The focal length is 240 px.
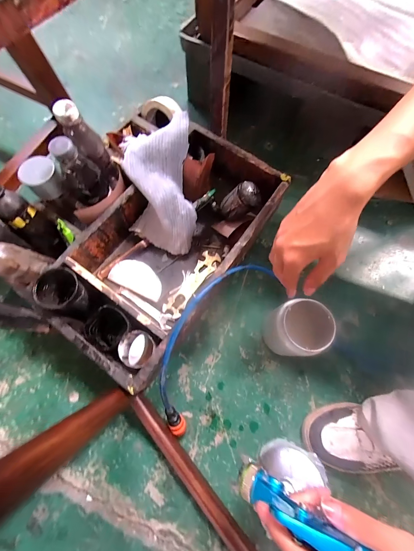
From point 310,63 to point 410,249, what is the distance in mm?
460

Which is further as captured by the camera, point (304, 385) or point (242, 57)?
point (242, 57)

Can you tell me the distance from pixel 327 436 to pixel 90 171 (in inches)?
22.89

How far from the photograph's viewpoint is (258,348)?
47.4 centimetres

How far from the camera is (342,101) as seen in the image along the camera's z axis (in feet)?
1.60

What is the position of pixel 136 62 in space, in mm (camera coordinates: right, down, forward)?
(-229, -699, 770)

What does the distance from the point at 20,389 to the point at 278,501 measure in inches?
18.39

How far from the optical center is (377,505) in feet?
1.29

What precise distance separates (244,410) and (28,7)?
54.5cm

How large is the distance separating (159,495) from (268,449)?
22.3cm

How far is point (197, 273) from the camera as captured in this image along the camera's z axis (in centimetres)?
49.6

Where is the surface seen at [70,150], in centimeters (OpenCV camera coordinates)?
(-19.8, -18.3, 34.2)

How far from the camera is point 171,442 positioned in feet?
1.28

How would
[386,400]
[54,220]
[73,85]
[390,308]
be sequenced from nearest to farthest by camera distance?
[386,400] → [54,220] → [390,308] → [73,85]

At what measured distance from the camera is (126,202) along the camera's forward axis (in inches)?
17.57

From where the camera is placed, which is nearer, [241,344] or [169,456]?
[169,456]

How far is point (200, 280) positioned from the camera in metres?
0.49

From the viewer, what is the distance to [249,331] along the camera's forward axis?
485 mm

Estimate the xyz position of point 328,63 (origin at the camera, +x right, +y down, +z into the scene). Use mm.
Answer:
(244, -428, 474)

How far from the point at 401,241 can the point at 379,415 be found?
0.42 meters

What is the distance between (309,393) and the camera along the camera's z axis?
17.75 inches

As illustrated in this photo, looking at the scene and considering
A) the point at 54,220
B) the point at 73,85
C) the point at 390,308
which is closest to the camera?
the point at 54,220

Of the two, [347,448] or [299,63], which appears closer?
[347,448]
